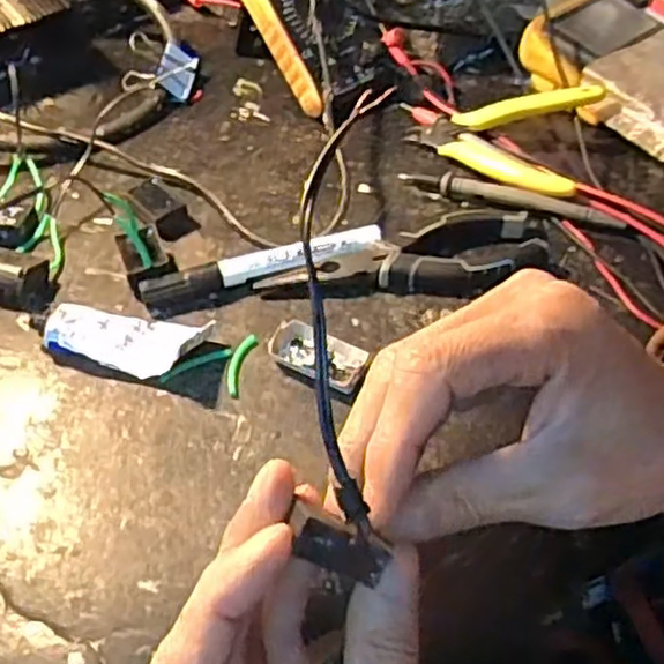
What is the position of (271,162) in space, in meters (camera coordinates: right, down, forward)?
(-0.041, -0.113, 0.528)

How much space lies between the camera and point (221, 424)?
0.385 metres

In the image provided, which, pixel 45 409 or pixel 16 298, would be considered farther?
pixel 16 298

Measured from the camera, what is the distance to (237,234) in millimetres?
473

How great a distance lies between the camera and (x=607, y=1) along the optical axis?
1.904ft

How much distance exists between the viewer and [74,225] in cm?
48.5

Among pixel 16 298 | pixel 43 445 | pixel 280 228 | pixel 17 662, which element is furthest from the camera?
pixel 280 228

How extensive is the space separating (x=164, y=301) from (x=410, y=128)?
0.222 meters

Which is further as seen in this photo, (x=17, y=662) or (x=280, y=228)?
(x=280, y=228)

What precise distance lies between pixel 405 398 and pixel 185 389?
18.6 cm

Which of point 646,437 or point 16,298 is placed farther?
point 16,298

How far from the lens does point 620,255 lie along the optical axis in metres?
0.468

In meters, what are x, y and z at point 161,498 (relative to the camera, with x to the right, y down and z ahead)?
(-0.077, 0.074, 0.357)

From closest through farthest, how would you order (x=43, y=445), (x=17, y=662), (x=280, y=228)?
1. (x=17, y=662)
2. (x=43, y=445)
3. (x=280, y=228)

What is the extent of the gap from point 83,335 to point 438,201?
0.763 feet

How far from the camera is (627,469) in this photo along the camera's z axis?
262 mm

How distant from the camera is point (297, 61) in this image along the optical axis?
0.540 m

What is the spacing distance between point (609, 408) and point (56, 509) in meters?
0.235

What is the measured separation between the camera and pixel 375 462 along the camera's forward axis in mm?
242

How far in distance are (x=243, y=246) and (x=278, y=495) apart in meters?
0.255

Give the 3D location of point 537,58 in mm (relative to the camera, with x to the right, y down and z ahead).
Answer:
(141, -189, 553)

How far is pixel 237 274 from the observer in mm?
439

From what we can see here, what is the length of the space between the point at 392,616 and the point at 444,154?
35.2 centimetres
